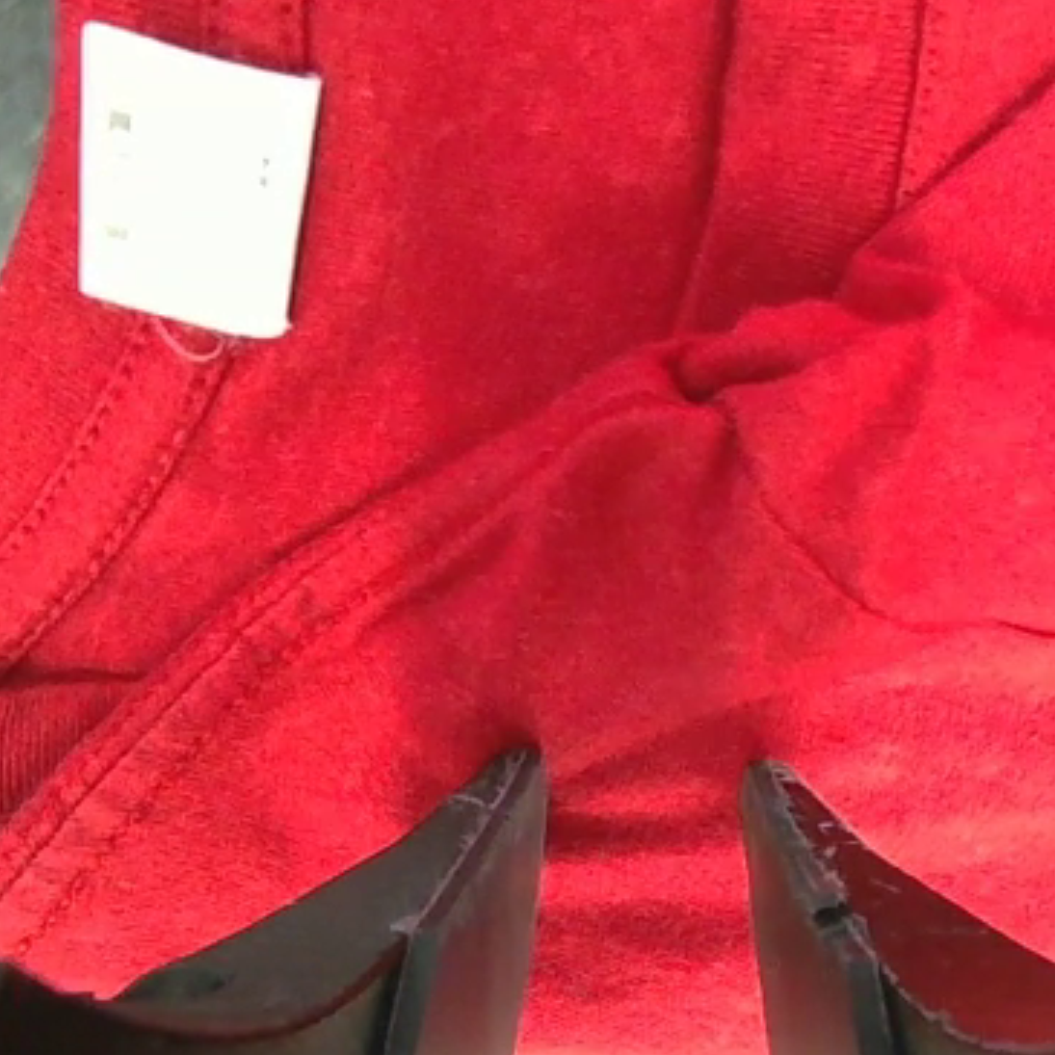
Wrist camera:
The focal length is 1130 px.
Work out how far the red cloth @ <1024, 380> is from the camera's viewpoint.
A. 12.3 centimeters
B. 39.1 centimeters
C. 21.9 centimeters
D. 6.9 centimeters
A.
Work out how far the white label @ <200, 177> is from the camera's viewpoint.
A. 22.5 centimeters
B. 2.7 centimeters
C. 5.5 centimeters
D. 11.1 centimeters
D.
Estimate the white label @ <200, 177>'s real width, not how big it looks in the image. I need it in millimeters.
22 millimeters.
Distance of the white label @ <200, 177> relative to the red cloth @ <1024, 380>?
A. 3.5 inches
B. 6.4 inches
A.
